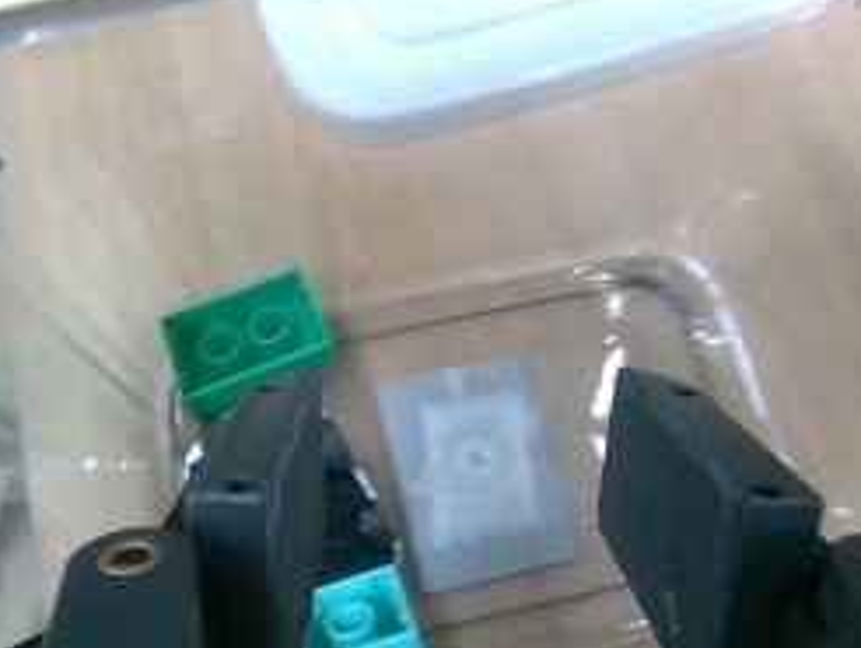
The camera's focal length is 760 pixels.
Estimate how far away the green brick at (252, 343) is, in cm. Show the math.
True size ≈ 4.9 cm
Opposite edges: (176, 374), (323, 316)
Size in pixels = √((323 − 176)² + (374 − 316)²) = 158 px
Distance = focal length × true size ÷ size in pixels = 760 × 4.9 ÷ 158 = 23.6 cm
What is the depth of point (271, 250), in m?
0.277
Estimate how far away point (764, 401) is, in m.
0.255
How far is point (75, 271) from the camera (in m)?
0.276
